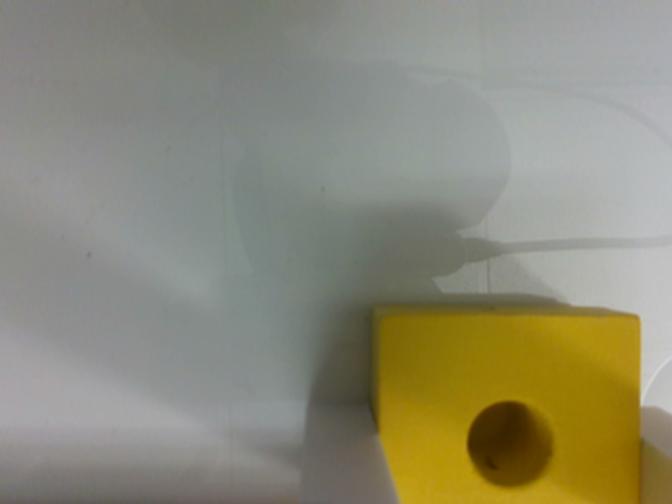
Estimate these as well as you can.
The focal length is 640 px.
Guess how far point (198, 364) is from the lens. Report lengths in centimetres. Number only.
14.9

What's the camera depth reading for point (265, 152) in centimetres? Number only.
14.9

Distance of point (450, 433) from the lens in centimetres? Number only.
12.2

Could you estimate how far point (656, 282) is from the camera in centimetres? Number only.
15.3

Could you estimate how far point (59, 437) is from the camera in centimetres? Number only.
14.8

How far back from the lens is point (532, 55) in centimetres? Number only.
15.1

